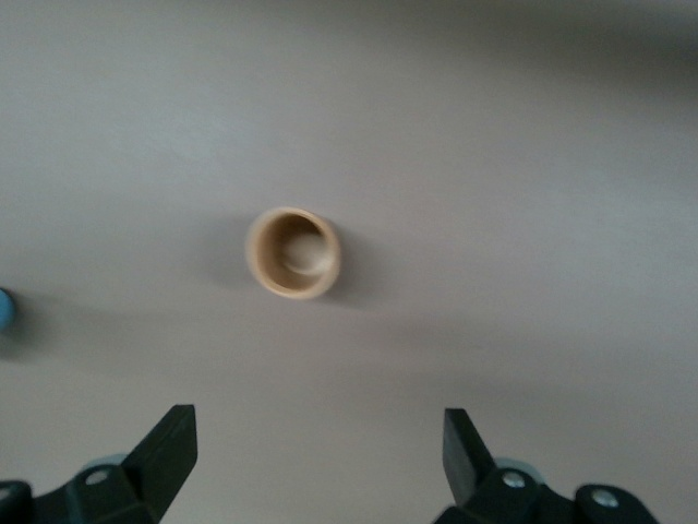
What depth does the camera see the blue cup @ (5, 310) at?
49.3 centimeters.
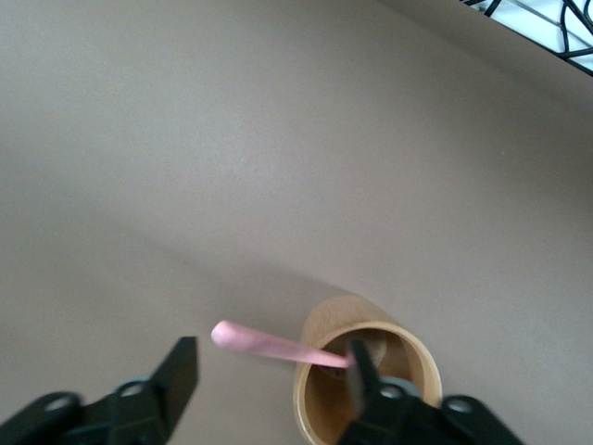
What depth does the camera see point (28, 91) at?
34.1 centimeters.
